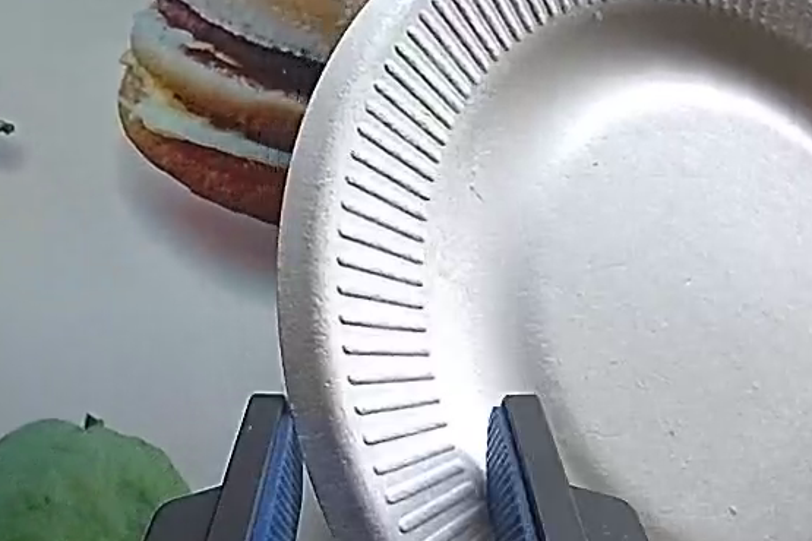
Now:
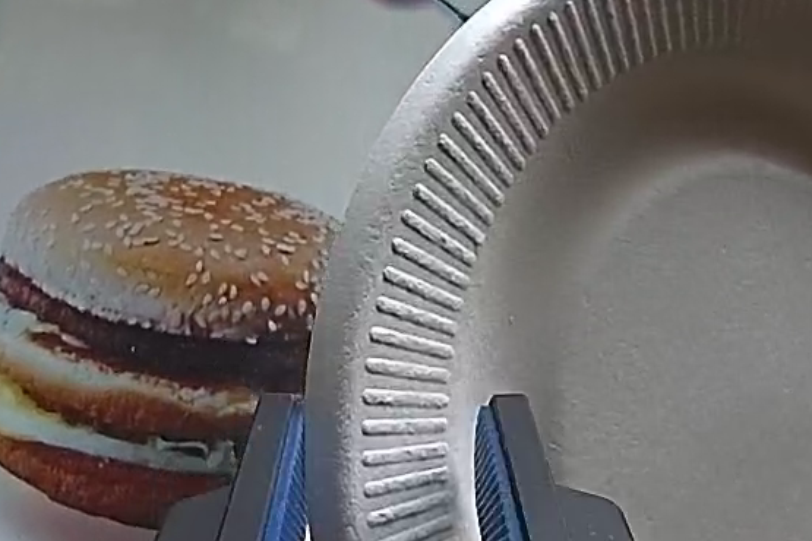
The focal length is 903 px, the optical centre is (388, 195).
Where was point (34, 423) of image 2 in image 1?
[182, 123]
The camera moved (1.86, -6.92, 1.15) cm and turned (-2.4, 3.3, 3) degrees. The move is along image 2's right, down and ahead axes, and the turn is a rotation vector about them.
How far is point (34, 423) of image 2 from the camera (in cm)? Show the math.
Same point in image 1: (182, 123)
Lens distortion: too large to triangulate
Estimated depth ≈ 17.6 cm
